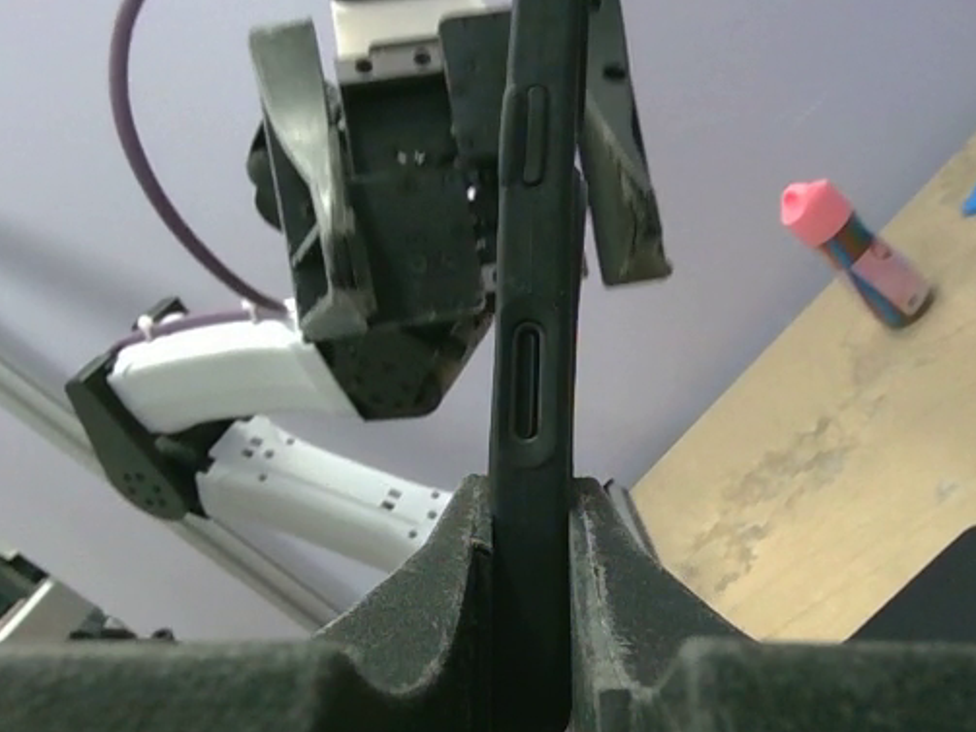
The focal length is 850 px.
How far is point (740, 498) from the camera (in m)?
0.652
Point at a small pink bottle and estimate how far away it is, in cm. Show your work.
Position in the image: (815, 212)
Endpoints: (791, 187), (920, 316)
Size in the image = √((920 − 791)² + (316 − 187)²) = 182 px
Real size ≈ 13.5 cm
Distance from the camera = focal length × real size / size in the image = 850 × 13.5 / 182 = 63.0 cm
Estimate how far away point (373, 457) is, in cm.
82.4
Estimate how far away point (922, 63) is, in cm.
75.0
